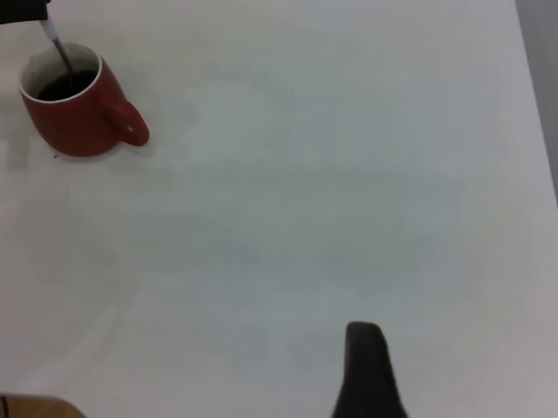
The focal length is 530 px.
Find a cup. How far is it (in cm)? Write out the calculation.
Position in the image: (74, 109)
Opposite edges: (38, 132), (117, 81)
Size in the image = sqrt((117 - 38)**2 + (132 - 81)**2) = 94 px
Real size ~ 9.6 cm
Depth = focal length * real size / size in the image = 530 * 9.6 / 94 = 54.1 cm
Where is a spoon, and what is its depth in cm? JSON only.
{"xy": [59, 52], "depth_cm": 55.0}
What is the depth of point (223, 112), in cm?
60.6
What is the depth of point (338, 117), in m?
0.603
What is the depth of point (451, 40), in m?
0.660
